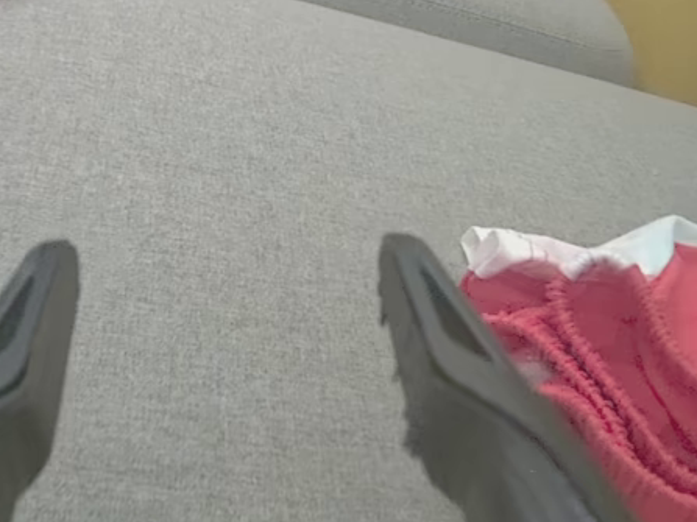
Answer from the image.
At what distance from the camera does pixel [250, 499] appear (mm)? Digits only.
205
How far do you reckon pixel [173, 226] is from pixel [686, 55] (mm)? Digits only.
648
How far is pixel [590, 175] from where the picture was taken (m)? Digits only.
0.387
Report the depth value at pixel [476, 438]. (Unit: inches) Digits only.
3.2
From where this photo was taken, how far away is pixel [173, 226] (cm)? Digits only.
25.6
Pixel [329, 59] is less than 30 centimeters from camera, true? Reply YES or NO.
NO
